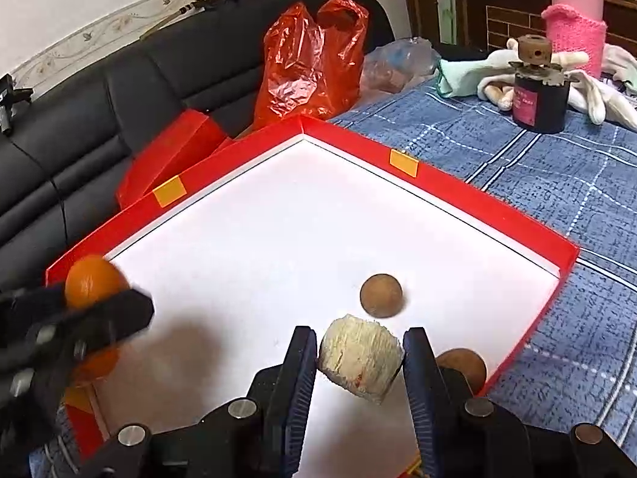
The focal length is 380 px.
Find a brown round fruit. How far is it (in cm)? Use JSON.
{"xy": [380, 294], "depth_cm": 18.3}
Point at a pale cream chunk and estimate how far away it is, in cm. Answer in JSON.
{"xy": [359, 357], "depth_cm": 10.8}
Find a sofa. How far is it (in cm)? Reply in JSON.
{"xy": [104, 139], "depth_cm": 83.2}
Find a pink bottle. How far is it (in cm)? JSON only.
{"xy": [577, 25], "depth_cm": 32.7}
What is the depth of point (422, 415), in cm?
8.3
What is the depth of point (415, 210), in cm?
25.3
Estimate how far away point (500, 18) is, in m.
1.090
